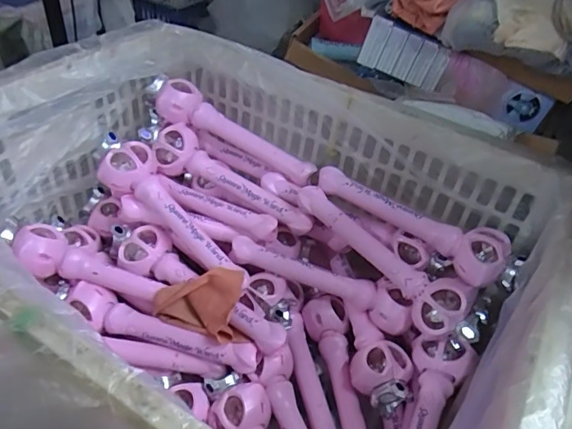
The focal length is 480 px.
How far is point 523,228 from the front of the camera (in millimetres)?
771

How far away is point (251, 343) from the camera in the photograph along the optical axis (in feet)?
2.476

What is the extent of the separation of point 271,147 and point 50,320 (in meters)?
0.575

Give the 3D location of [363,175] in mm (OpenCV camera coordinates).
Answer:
(143, -72, 890)

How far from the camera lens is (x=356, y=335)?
2.690 feet

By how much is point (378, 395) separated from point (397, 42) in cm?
58.7

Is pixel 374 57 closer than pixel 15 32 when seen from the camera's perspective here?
Yes

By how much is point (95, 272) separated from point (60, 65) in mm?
339

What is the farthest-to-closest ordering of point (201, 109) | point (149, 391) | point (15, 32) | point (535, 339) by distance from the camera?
point (15, 32) → point (201, 109) → point (535, 339) → point (149, 391)

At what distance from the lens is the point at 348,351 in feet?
2.784

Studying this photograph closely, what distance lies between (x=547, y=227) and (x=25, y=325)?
61.7 centimetres

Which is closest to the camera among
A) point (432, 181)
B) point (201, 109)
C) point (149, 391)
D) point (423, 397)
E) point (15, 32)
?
point (149, 391)

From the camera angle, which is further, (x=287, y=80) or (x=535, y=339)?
(x=287, y=80)

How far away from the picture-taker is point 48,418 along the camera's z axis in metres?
0.428

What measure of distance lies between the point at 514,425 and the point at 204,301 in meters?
0.507

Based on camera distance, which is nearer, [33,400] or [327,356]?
[33,400]

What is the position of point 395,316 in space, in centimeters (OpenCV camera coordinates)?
(18.0, 16.7, 79.0)

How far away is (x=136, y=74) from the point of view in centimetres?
84.9

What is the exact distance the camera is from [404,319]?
0.786 meters

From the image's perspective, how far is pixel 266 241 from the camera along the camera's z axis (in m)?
0.886

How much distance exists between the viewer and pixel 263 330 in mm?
750

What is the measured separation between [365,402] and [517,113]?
1.831 ft

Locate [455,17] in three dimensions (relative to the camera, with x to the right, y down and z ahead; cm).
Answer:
(25.9, -30.0, 73.3)
